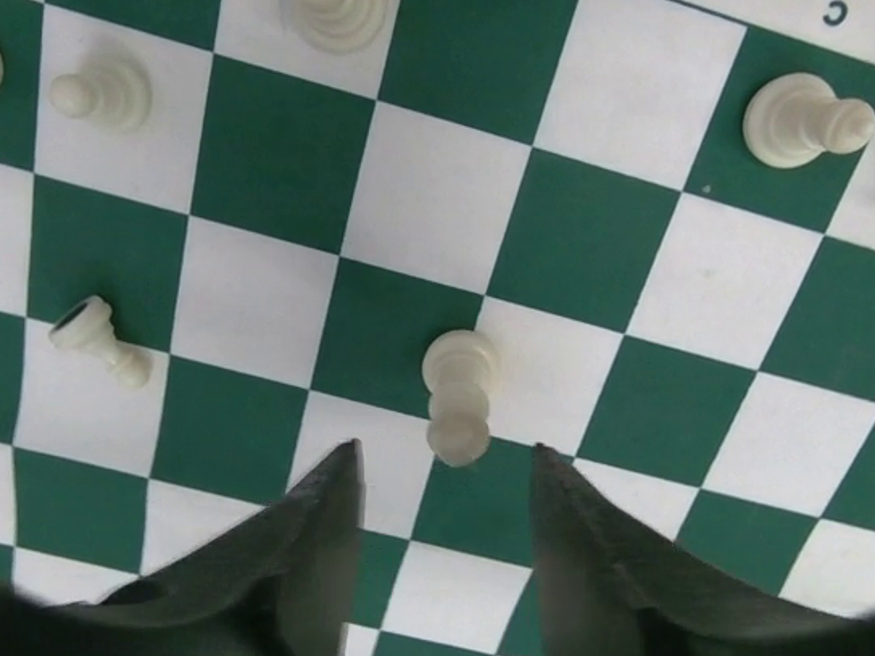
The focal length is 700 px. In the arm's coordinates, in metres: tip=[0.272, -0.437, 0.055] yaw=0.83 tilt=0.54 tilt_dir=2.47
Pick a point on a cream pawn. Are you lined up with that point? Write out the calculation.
Cream pawn: pixel (461, 395)
Going straight down, the gripper lands at: (445, 459)
Error right in the image: about 0.003 m
Error up in the image: about 0.011 m
Image right, in the arm's axes = (cos(yaw), sin(yaw)) = (cos(0.83), sin(0.83)) = (0.675, 0.738)
Image up, in the arm's axes = (-sin(yaw), cos(yaw)) = (-0.738, 0.675)
Move = error right * image right + error up * image up = 0.003 * (0.675, 0.738) + 0.011 * (-0.738, 0.675) = (-0.006, 0.010) m
New position = tip + move = (0.272, -0.437) + (-0.006, 0.010) = (0.266, -0.427) m
Length of the move = sqrt((-0.006)^2 + 0.010^2) = 0.012 m
Lined up (within 0.02 m)? 0.012 < 0.02, so yes
